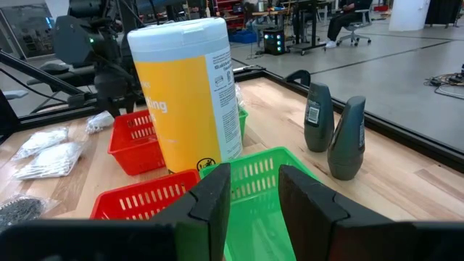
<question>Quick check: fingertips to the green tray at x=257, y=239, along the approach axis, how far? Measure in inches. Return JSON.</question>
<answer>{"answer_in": 3.8}</answer>
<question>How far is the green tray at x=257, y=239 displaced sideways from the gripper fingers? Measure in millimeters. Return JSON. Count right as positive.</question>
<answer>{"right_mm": 15}</answer>
